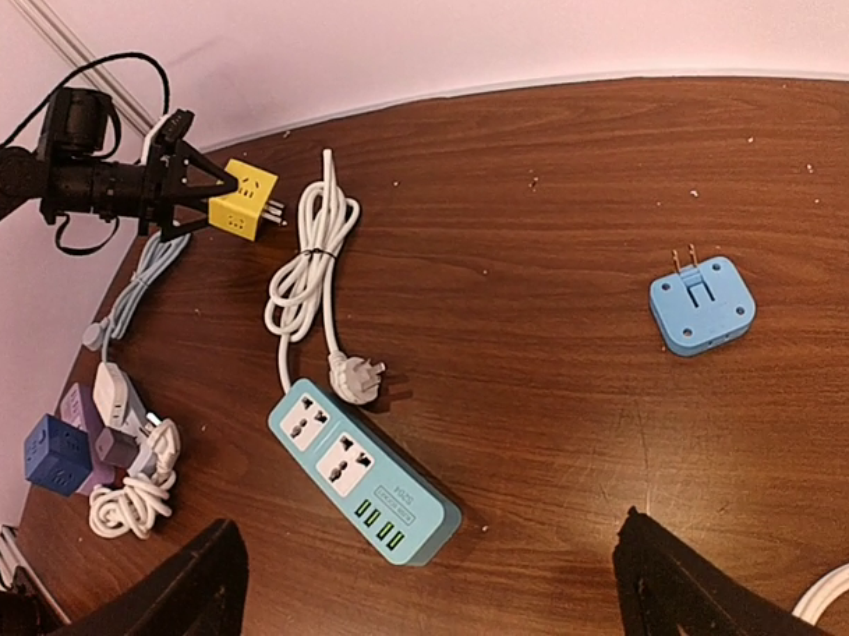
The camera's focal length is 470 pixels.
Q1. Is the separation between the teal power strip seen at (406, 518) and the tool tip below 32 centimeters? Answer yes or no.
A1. yes

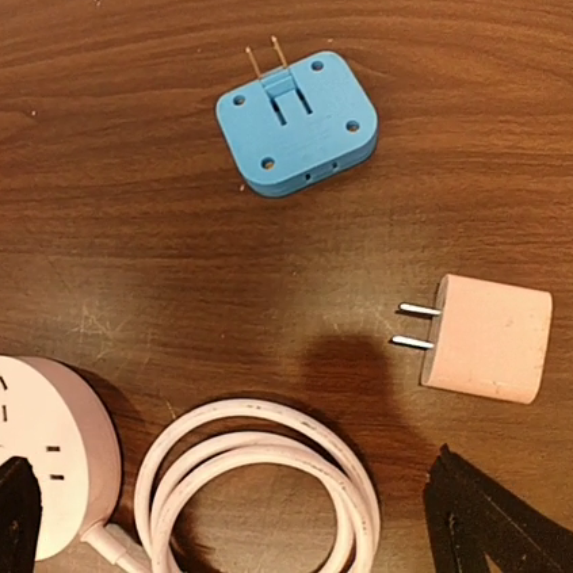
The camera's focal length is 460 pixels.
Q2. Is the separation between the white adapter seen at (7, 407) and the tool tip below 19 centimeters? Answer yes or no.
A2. yes

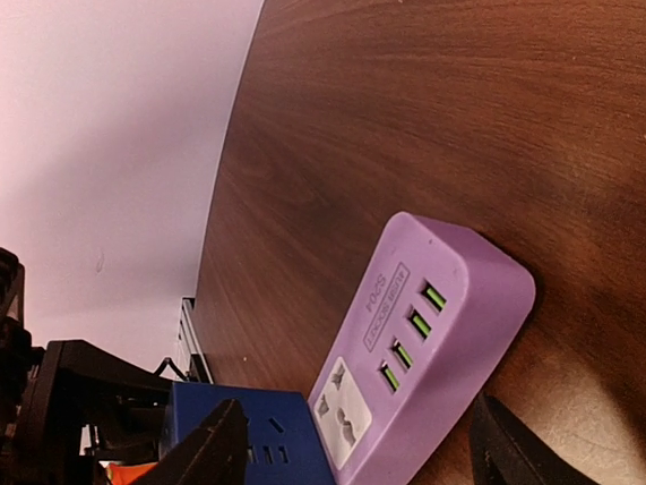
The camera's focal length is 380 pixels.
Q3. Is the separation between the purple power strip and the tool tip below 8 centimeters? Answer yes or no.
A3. yes

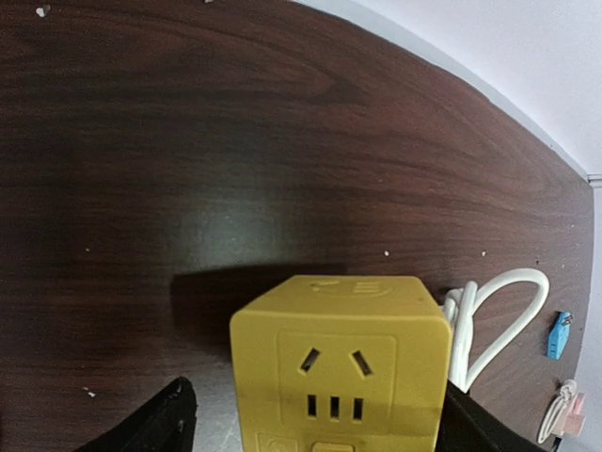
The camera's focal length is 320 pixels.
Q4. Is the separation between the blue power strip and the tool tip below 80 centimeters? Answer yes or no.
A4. yes

